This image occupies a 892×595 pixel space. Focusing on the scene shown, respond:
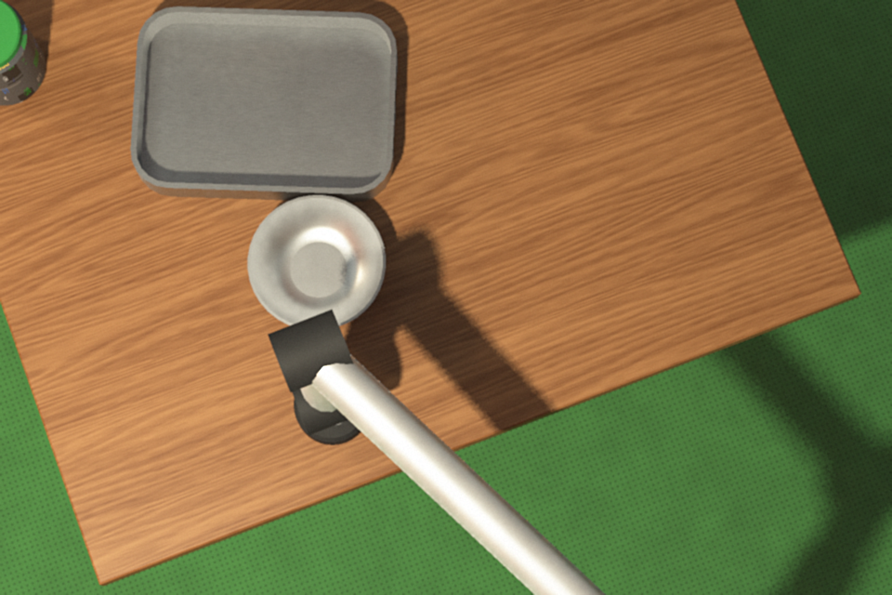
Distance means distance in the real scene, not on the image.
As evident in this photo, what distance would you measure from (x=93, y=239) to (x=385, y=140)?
1.125 ft

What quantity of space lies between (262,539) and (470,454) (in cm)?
31.8

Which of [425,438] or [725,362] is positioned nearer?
[425,438]

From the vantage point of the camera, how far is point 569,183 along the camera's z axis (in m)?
2.347

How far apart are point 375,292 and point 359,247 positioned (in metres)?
0.067

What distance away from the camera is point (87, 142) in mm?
2354

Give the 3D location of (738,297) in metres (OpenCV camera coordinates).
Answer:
(0.323, -0.001, 2.323)

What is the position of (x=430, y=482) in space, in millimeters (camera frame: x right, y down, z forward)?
(-15, 180, 2048)

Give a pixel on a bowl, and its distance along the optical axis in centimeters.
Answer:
(316,260), 232.6 centimeters

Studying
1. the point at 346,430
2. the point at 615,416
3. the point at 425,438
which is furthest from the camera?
the point at 615,416

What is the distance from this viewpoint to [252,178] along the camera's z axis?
234.4cm

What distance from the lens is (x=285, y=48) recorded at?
237.2 cm

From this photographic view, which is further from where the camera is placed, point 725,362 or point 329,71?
point 725,362

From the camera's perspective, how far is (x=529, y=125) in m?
2.360

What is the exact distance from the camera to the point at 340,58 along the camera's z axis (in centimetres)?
237.1

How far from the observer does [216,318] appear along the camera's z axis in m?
2.317

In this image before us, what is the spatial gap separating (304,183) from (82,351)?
0.308 metres

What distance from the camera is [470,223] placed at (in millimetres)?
2338
